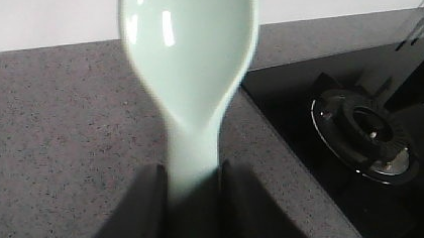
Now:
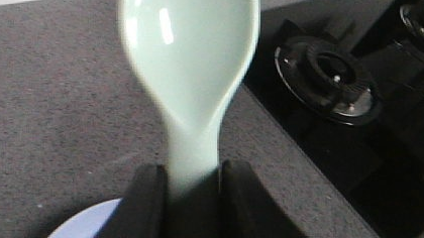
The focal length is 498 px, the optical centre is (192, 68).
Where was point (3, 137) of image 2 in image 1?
[48, 176]
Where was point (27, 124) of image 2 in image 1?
[71, 164]
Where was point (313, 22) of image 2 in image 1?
[349, 75]
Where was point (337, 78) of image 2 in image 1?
[374, 134]
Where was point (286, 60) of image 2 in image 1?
[321, 113]
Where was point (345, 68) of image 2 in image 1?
[382, 124]
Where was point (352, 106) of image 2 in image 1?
[390, 164]
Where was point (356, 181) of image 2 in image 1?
out of view
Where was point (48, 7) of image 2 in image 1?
[95, 50]
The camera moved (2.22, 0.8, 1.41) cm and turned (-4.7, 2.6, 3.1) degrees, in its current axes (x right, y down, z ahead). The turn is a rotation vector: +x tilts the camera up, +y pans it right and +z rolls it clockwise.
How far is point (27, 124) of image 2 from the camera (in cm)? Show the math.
Same point in image 1: (71, 164)
Lens distortion: small
Without the rotation = (71, 164) rotated by (4.7, -2.6, -3.1) degrees = (53, 130)
Parallax in x = 53 - 27 = 26 px
Pixels from centre = 53 - 192 = -139 px
Depth = (focal length * move right - pixels from centre * move ahead) / parallax = (498 * 2.22 - (-139) * 1.41) / 26 = (1105.56 - (-195.99)) / 26 = 1301.55 / 26 = 50.1 cm
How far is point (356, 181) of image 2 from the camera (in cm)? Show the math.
Same point in image 1: out of view, so can't triangulate
Depth by eye ≈ 64.1 cm
